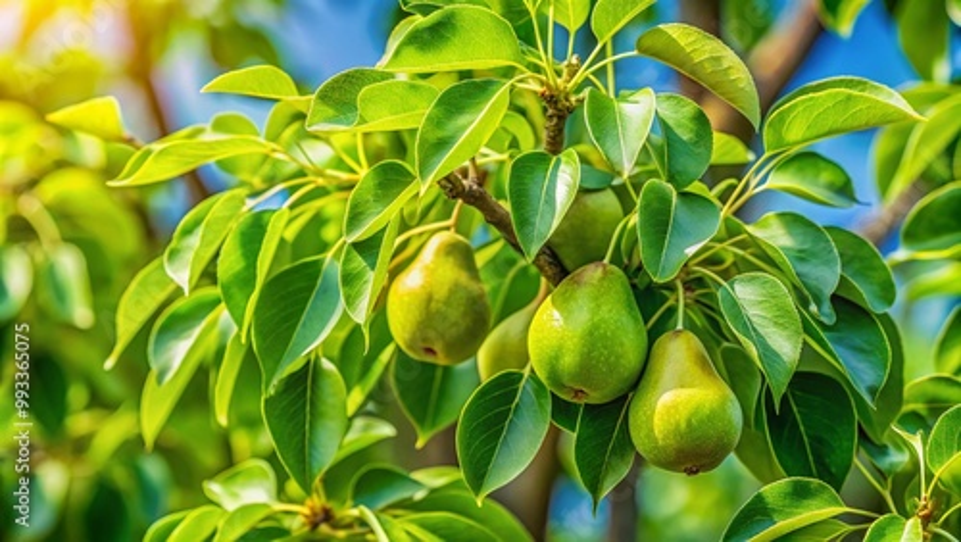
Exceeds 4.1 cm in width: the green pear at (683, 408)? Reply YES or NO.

YES

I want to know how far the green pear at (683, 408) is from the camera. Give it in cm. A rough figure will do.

102 cm or so.

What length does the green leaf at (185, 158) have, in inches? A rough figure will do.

My estimate is 4 in.

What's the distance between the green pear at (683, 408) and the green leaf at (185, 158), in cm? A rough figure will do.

Just about 36 cm.

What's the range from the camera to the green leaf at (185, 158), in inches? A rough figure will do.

Its depth is about 46 in.

